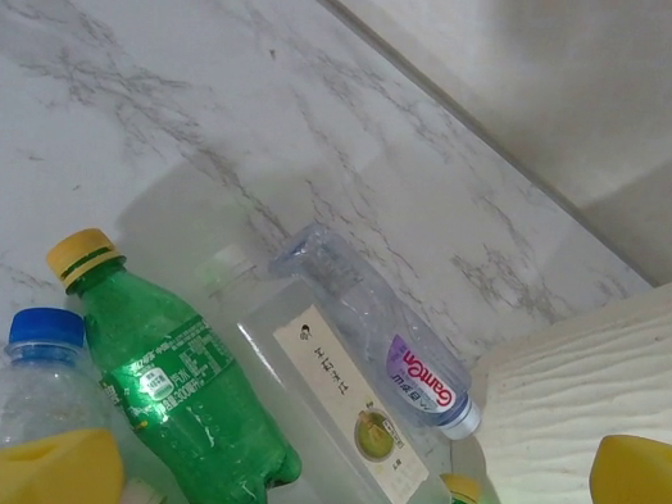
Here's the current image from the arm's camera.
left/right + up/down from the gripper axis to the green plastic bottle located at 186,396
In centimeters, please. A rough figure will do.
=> Move the gripper 8 centimeters to the left and 8 centimeters down.
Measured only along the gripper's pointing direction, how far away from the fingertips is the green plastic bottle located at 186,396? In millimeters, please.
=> Something like 108 millimeters.
